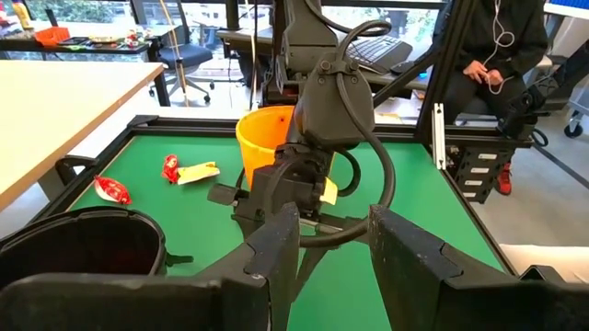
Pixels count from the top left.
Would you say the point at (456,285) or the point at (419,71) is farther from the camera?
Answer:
The point at (419,71)
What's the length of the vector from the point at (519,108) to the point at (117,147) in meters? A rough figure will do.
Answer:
0.96 m
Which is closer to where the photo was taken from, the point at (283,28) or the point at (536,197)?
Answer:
The point at (283,28)
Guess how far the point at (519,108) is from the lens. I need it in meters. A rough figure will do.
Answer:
0.72 m
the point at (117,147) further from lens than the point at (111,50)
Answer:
No
